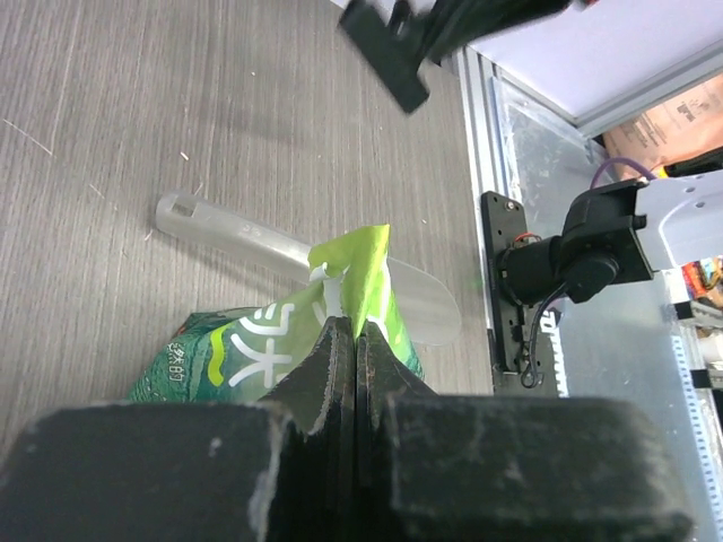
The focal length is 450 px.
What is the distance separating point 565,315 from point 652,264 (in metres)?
0.193

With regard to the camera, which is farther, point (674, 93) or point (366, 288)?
point (674, 93)

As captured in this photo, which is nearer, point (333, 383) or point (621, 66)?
point (333, 383)

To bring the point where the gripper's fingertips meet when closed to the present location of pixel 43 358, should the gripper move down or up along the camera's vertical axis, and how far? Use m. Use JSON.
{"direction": "down", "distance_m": 0.026}

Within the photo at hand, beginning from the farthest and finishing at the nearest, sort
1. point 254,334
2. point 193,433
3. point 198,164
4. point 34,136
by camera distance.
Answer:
point 198,164 > point 34,136 > point 254,334 > point 193,433

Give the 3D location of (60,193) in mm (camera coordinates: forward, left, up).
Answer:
(250, 172, 45)

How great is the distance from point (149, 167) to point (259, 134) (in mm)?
90

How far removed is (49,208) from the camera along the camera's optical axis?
245 millimetres

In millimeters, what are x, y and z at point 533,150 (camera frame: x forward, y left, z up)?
(599, -232, 166)

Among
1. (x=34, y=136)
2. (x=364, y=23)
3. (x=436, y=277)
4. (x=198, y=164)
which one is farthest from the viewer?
(x=436, y=277)

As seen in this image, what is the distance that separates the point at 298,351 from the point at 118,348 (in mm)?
141

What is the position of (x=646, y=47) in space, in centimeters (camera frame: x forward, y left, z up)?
(58.3, -37.8, 30.0)

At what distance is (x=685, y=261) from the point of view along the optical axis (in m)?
0.347

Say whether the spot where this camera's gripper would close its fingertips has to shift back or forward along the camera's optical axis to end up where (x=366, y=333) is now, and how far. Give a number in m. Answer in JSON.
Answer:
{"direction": "back", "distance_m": 0.025}

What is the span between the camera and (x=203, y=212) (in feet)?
0.896

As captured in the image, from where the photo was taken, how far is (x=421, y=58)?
25.4 centimetres

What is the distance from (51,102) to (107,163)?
0.045 metres

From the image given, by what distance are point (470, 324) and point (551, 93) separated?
1.415 ft

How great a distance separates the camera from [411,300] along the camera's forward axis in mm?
339

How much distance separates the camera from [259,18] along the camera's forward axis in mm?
374

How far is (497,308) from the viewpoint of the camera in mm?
454

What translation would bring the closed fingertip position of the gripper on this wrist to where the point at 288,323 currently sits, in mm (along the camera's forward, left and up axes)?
(23, 25, -1)

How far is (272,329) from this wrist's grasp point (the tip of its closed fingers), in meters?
0.039

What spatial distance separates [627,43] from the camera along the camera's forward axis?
1.891ft

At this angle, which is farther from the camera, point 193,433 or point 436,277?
point 436,277

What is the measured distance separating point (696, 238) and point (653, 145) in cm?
43.7

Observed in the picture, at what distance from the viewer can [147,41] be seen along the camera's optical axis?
307mm
